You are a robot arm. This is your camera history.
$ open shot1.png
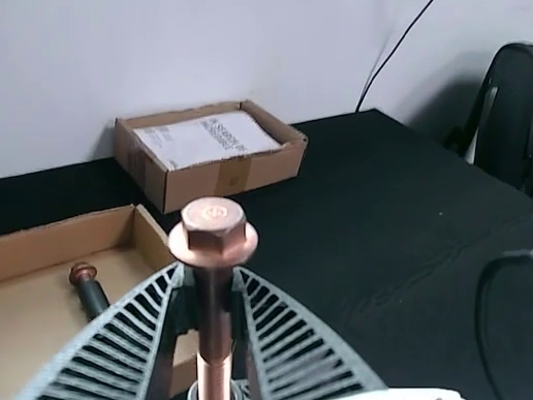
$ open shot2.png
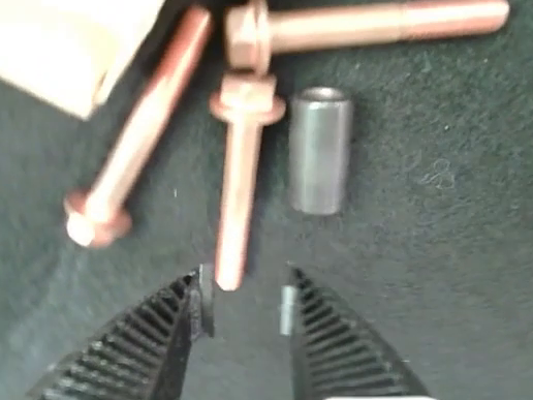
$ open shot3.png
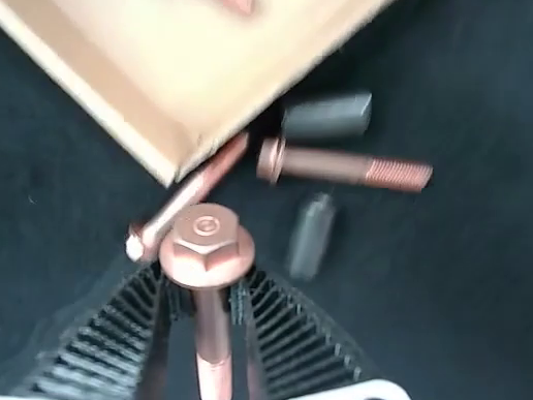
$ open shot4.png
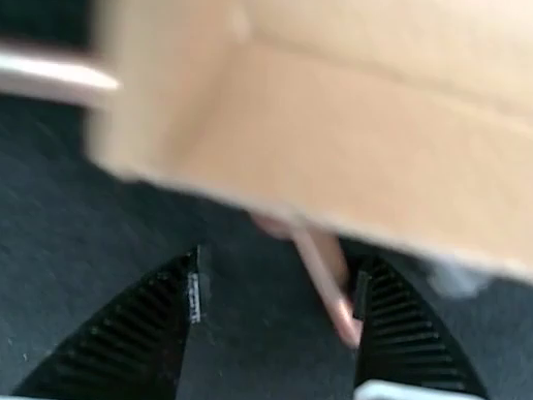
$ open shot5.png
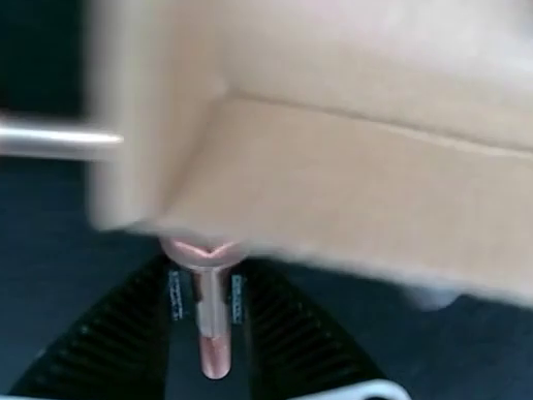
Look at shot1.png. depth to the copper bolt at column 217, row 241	0.100 m
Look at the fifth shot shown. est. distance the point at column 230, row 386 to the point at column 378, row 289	0.075 m
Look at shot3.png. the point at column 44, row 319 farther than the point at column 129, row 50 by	0.049 m
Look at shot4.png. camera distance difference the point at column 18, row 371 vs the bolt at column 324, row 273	0.069 m
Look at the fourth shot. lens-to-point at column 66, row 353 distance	0.086 m
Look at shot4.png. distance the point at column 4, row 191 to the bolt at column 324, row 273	0.085 m
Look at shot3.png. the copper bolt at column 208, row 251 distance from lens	0.110 m
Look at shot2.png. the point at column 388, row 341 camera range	0.192 m
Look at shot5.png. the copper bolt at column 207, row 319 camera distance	0.152 m
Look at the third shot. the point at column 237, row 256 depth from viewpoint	0.113 m
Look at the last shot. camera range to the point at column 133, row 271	0.138 m
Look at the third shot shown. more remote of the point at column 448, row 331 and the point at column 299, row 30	The point at column 448, row 331
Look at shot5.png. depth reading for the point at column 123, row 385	0.103 m
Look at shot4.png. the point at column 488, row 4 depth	0.071 m
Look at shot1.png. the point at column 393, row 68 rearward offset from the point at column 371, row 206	0.160 m
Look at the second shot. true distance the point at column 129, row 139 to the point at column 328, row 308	0.066 m
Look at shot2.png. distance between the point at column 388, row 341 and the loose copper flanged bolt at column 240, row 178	0.103 m
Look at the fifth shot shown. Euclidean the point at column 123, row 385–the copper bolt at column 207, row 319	0.051 m
